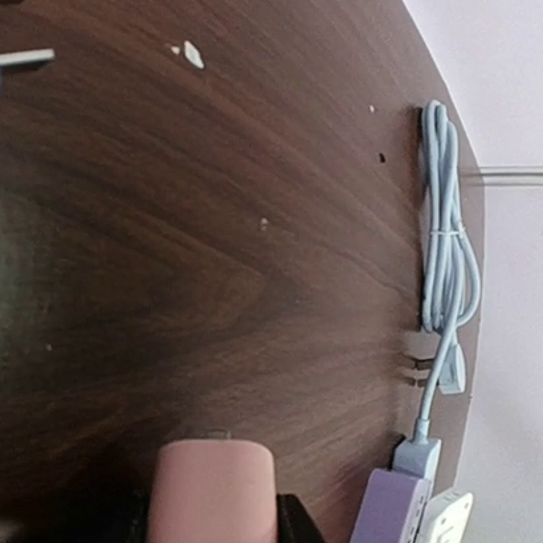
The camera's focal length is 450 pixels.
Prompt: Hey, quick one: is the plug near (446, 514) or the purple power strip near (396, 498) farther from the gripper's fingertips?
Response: the plug

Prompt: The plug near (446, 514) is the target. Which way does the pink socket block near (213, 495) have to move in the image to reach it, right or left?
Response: right

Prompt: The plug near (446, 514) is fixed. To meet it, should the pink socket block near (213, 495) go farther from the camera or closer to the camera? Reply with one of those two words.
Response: farther

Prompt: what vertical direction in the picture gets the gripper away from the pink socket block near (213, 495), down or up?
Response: down

